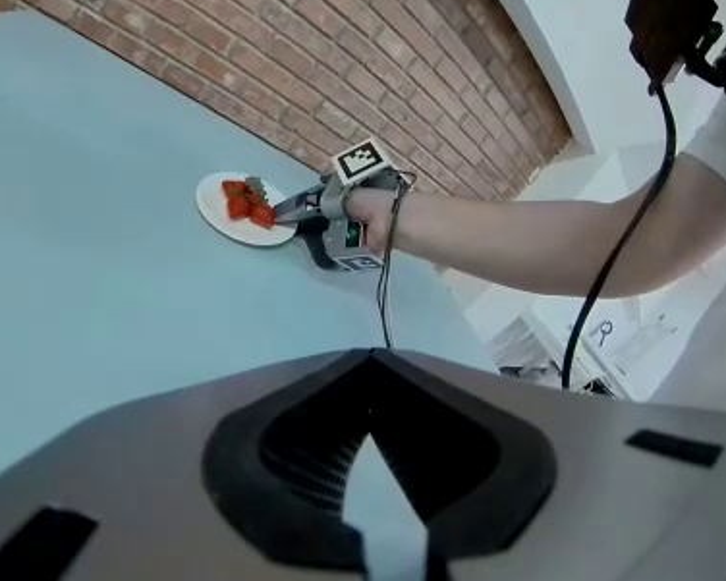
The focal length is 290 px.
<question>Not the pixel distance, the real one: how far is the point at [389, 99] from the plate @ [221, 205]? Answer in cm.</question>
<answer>52.9 cm.</answer>
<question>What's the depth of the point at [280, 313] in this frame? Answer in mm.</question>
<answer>349 mm.</answer>
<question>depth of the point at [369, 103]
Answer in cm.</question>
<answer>62.8 cm.</answer>
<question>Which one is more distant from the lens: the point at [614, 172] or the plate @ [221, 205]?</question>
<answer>The point at [614, 172].</answer>
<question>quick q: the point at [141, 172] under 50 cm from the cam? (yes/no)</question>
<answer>Yes.</answer>
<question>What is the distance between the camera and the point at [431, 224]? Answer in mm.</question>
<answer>309 mm.</answer>
